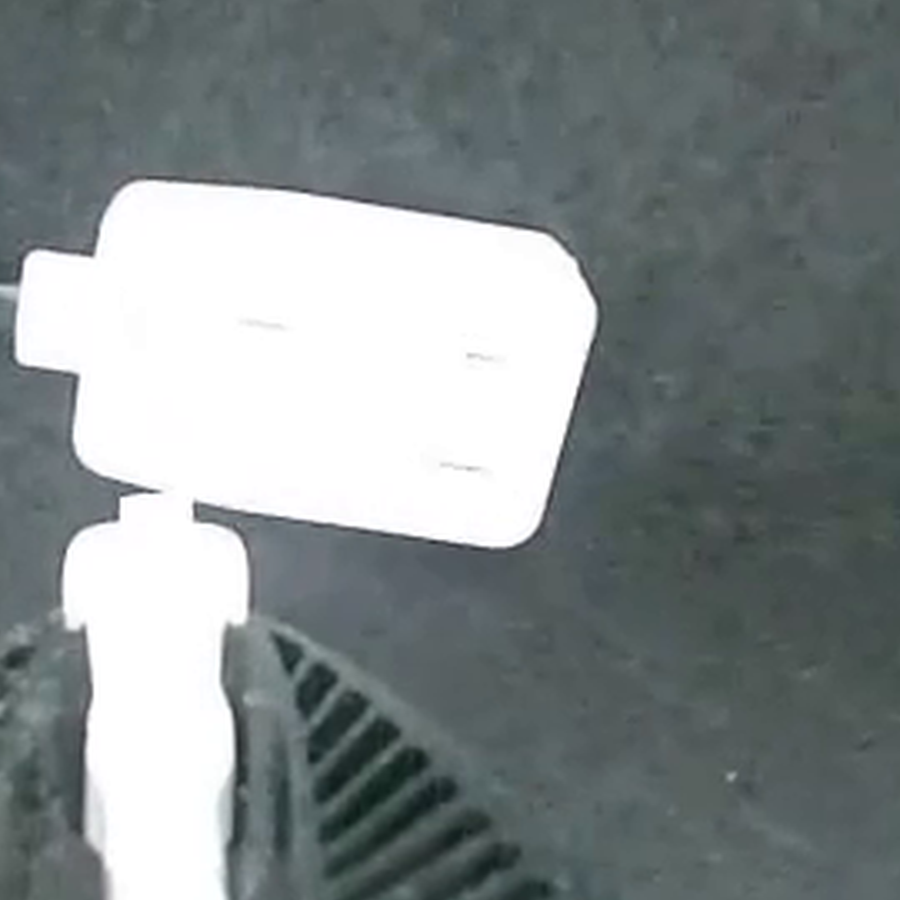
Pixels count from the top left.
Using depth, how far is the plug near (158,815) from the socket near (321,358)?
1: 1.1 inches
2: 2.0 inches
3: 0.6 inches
2
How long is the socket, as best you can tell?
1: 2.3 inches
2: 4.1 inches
1
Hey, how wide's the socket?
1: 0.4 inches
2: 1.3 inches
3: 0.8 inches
2
